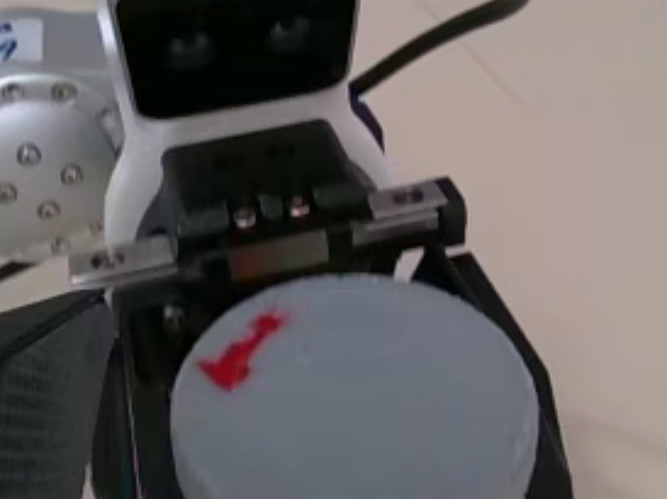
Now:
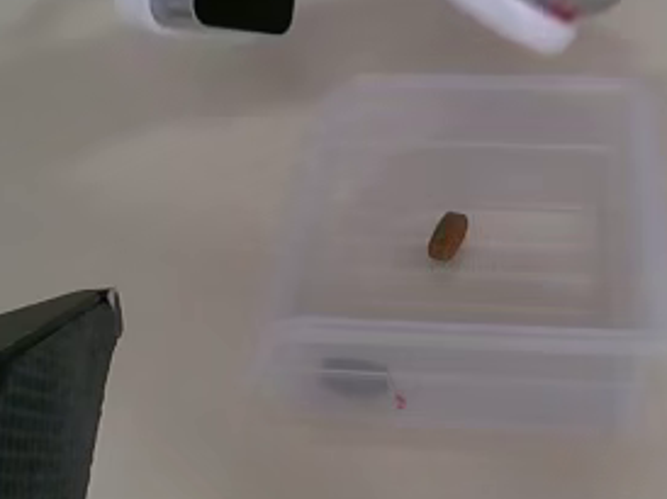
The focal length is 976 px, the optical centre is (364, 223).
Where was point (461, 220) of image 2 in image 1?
out of view
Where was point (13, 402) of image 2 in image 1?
on the gripper
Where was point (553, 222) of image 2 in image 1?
out of view
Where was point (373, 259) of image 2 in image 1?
out of view
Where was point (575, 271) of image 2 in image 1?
out of view
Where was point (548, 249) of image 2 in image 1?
out of view
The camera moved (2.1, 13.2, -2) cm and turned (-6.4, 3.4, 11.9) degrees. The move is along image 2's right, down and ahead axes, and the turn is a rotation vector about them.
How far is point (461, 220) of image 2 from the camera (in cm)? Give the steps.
In image 1: out of view, so can't triangulate
Depth ≈ 29.8 cm
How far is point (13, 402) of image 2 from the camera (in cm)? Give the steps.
In image 1: it moves with the camera, so can't triangulate
Depth ≈ 7.5 cm
